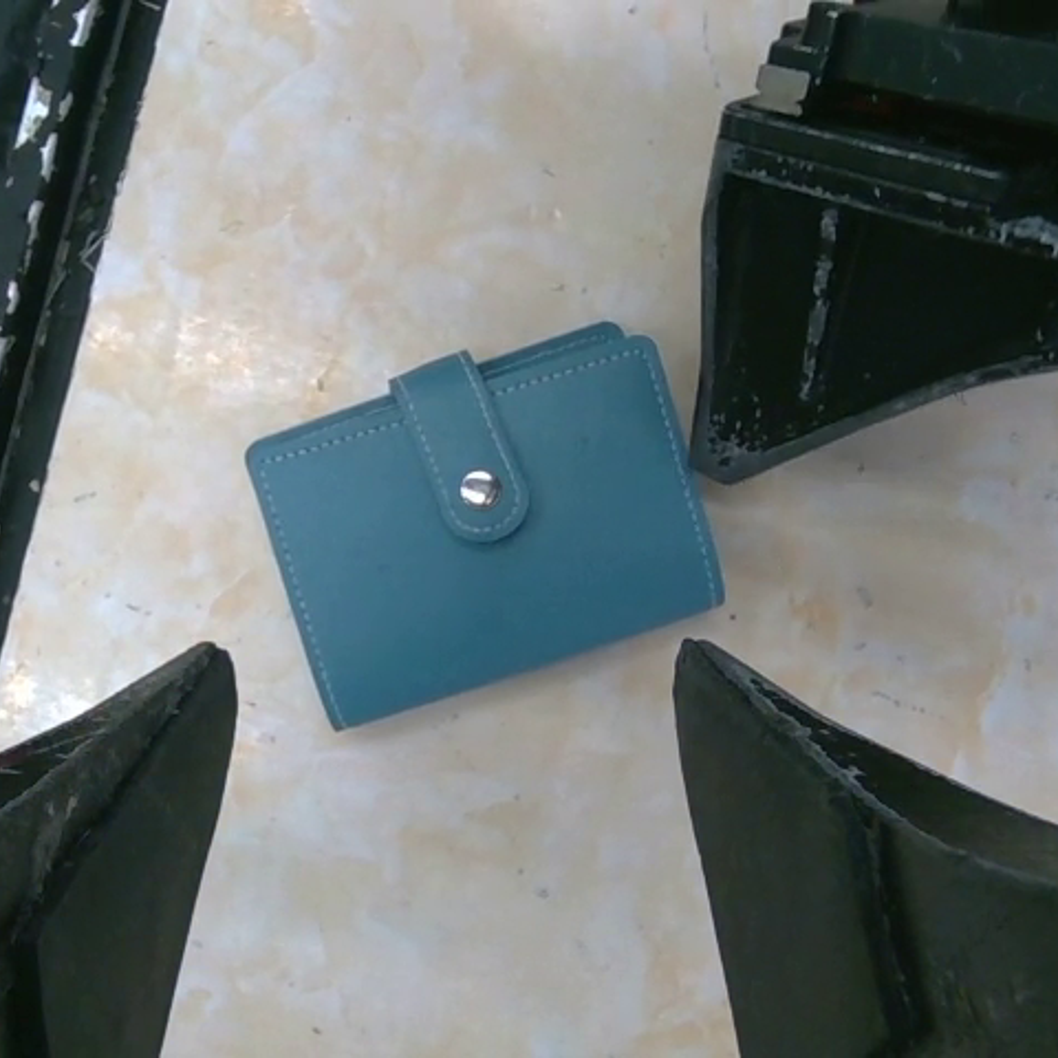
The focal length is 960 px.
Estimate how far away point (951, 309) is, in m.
0.17
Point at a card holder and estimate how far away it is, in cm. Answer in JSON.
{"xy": [481, 508], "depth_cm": 22.9}
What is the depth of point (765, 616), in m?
0.26
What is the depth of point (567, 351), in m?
0.23
